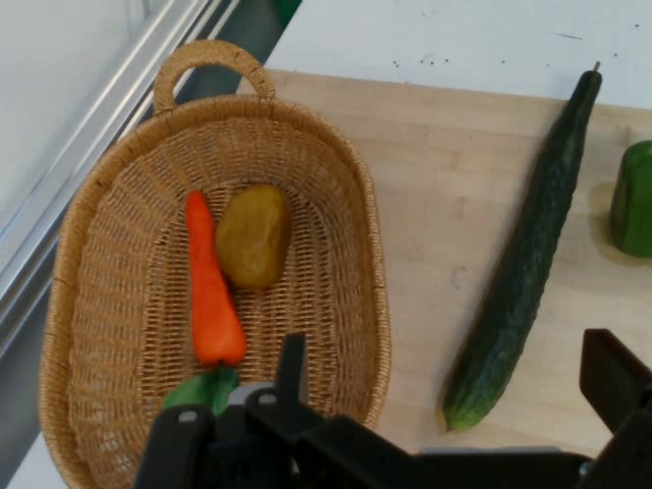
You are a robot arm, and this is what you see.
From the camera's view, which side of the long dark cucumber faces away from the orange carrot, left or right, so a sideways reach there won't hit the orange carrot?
right

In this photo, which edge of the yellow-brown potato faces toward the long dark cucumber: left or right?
right

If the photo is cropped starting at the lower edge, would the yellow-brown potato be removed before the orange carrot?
no

